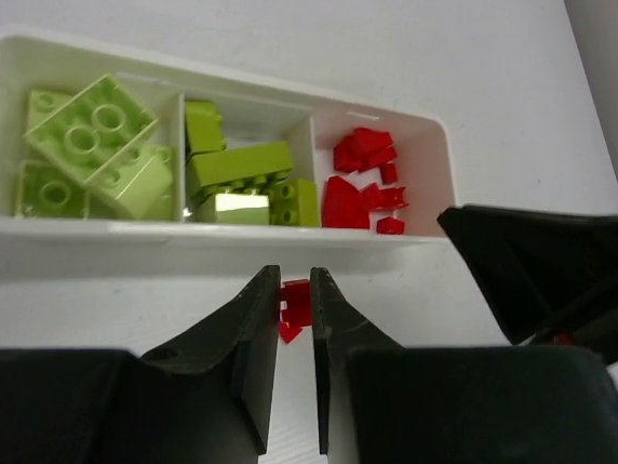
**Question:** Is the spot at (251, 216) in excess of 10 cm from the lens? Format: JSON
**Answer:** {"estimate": true}

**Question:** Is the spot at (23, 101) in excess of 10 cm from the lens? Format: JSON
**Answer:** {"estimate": true}

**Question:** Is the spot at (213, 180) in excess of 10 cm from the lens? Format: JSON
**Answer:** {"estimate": true}

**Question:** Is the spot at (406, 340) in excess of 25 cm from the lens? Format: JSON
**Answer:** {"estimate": true}

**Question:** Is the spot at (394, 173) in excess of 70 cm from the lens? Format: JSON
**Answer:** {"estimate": false}

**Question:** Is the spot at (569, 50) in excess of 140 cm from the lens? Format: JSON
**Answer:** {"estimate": false}

